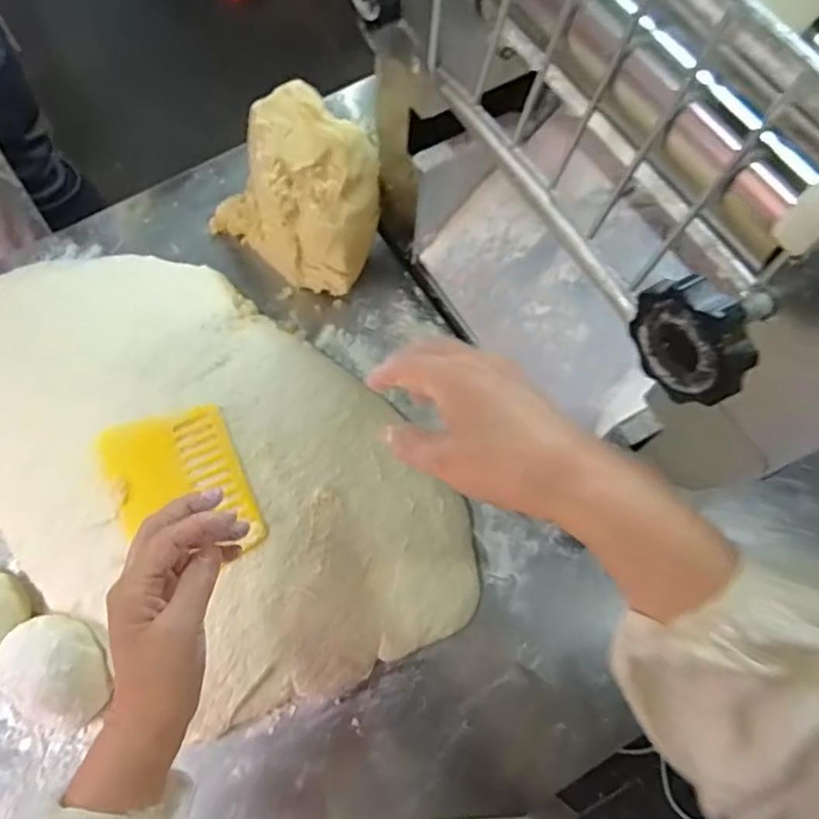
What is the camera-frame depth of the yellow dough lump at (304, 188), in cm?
65.8
